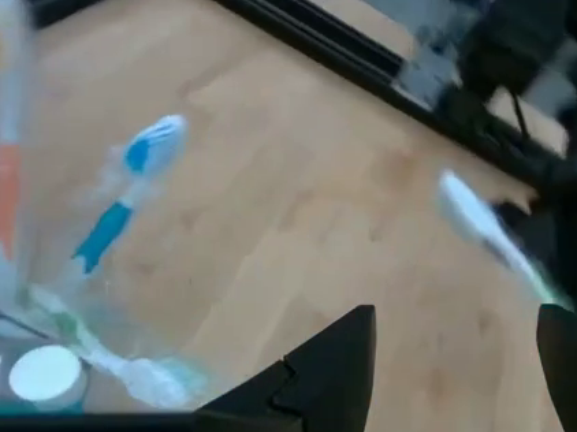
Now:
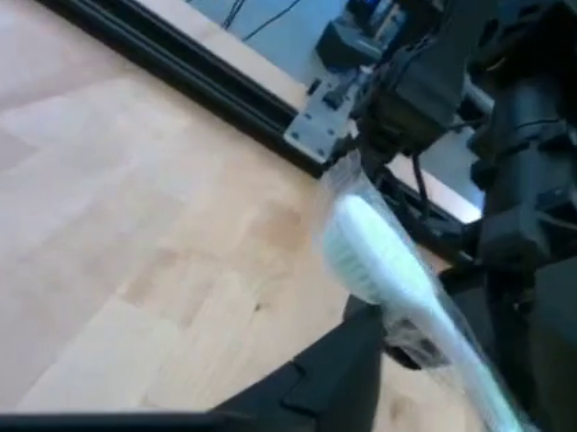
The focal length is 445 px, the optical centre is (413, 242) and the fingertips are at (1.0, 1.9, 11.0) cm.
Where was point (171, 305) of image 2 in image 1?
[310, 233]
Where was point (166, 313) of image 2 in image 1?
[306, 239]
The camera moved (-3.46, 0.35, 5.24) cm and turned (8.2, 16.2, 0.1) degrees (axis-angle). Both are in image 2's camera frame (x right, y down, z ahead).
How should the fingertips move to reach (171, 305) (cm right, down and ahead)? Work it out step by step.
In image 1: (310, 233)
Lens distortion: small
Without the rotation = (310, 233) rotated by (-8.2, -16.2, -0.1) degrees = (162, 300)
Shift in x = 162 - 171 = -9 px, too small to triangulate
Estimated depth: about 28.2 cm
Right of the camera: about -15.5 cm
Down from the camera: about 4.1 cm
From the fingertips = (right, down, depth) - fingertips = (-15.5, 4.1, 28.2) - (1.0, 1.9, 11.0) = (-16.5, 2.2, 17.2) cm
Would closing now pinch that exact spot? no
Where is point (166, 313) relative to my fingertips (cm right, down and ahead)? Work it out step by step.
In image 1: (306, 239)
Lens distortion: small
Without the rotation = (306, 239) rotated by (-8.2, -16.2, -0.1) degrees = (157, 307)
Shift in x = 157 - 166 = -9 px, too small to triangulate
Estimated depth: about 27.7 cm
Right of the camera: about -15.6 cm
Down from the camera: about 4.5 cm
From the fingertips = (right, down, depth) - fingertips = (-15.6, 4.5, 27.7) - (1.0, 1.9, 11.0) = (-16.6, 2.6, 16.7) cm
Would closing now pinch that exact spot? no
